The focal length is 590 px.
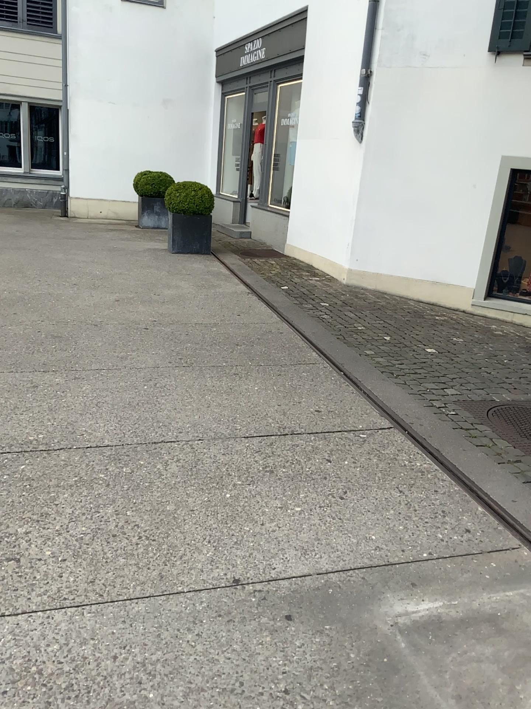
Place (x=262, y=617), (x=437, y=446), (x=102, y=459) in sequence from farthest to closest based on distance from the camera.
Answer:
1. (x=437, y=446)
2. (x=102, y=459)
3. (x=262, y=617)

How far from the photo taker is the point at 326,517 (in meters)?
2.45

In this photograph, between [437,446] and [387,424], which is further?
[387,424]

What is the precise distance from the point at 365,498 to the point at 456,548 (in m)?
0.45

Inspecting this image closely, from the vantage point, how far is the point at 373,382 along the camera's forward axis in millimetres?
3994

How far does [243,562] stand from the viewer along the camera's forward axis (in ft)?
7.05

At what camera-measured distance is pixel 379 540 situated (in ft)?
7.64

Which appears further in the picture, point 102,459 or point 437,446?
point 437,446

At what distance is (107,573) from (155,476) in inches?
26.4

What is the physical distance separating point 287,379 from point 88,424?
1.38 metres

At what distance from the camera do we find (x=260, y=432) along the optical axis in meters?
3.20

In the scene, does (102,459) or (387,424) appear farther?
(387,424)

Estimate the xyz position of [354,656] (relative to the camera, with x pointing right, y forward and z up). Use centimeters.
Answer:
(27, 177, -93)

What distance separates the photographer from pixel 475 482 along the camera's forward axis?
2.81 metres

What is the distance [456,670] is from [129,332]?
3.56 metres

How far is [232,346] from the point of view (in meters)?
4.57

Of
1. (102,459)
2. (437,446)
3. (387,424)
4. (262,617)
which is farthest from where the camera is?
(387,424)

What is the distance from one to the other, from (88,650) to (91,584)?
29cm

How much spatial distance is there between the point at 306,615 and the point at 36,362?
2.73 metres

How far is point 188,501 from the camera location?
2.51 m

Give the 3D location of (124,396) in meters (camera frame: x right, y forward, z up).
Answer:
(-0.84, 3.54, -0.30)

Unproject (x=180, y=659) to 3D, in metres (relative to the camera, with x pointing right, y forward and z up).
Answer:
(-0.25, 1.72, -0.91)

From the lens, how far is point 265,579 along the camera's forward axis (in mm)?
2070
